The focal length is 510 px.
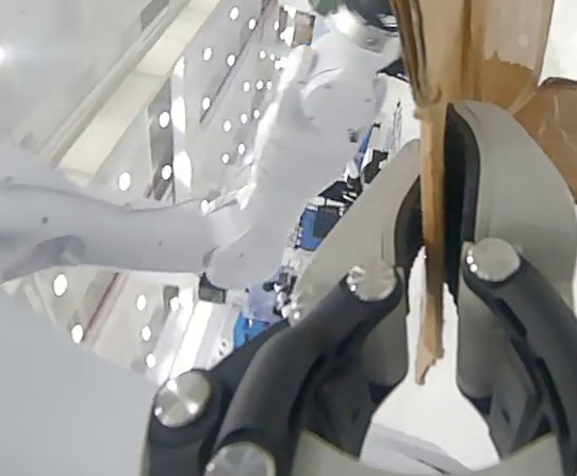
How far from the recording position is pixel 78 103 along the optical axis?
5550 millimetres

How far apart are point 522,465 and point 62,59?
6046 mm

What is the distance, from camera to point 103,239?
637 millimetres

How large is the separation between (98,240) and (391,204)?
57.7cm

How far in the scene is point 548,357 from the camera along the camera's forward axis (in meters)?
0.069

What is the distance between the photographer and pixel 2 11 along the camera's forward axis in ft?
14.990

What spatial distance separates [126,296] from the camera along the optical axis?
5929 mm

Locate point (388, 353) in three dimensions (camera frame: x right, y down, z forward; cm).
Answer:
(1.8, 1.9, 8.8)

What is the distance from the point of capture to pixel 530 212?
90 millimetres

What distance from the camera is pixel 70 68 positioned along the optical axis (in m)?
5.558

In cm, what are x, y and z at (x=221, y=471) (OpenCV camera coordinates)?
(-0.7, 2.7, 6.8)

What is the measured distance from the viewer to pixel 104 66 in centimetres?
572.1

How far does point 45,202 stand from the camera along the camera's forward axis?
1.980 feet

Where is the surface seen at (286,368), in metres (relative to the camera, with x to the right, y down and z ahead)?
(0.001, 0.018, 0.079)
